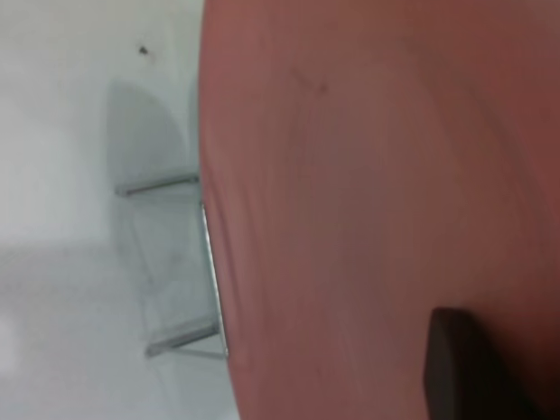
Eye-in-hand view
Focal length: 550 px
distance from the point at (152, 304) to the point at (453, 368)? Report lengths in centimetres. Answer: 21.9
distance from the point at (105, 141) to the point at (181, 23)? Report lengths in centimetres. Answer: 8.3
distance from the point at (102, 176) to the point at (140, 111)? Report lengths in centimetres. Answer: 4.2
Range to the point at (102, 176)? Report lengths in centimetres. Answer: 28.9
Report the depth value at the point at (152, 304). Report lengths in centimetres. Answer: 29.5
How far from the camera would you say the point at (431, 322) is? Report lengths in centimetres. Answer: 12.5
